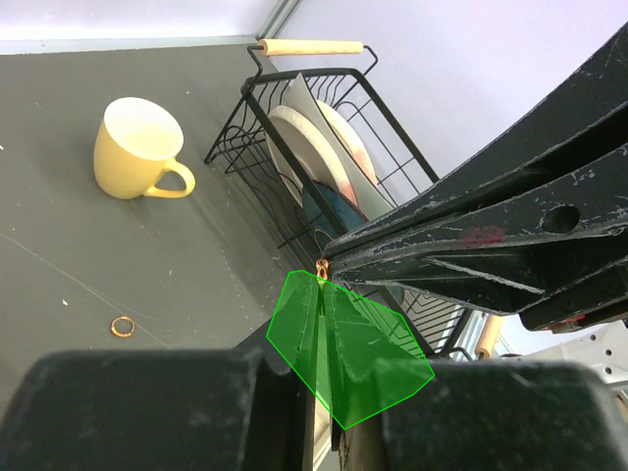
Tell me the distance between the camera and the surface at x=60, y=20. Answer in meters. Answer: 0.503m
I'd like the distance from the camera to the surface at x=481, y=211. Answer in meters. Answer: 0.118m
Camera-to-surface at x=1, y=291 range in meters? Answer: 0.351m
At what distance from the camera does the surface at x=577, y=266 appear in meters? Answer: 0.124m
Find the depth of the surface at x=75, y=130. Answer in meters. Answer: 0.468m
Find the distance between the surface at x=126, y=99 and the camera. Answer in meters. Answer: 0.408m
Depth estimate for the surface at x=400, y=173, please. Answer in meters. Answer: 0.817m
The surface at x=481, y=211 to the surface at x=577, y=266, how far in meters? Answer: 0.039m
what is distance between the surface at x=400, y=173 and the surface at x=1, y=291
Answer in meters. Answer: 0.686m
